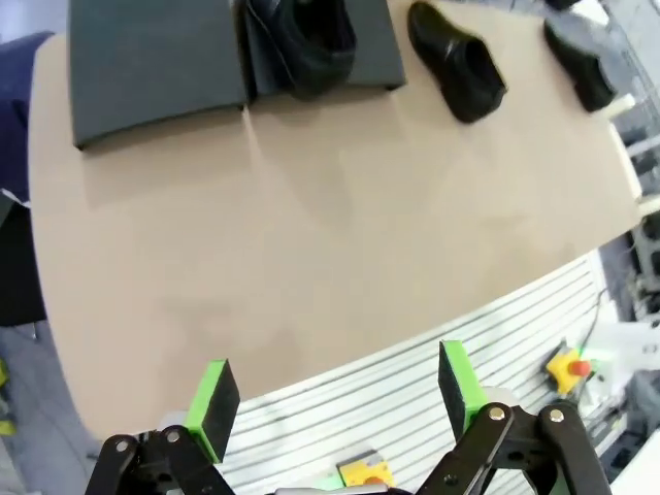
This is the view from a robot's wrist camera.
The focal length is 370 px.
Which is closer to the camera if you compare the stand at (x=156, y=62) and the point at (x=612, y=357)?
the stand at (x=156, y=62)
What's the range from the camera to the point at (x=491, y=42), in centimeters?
about 65.4 centimeters
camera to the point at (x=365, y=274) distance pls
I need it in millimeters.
about 489 millimeters
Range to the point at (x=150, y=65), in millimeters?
about 367 millimeters
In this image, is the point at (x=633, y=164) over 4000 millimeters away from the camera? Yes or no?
no
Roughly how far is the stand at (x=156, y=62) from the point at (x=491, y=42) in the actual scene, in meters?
about 0.651 meters
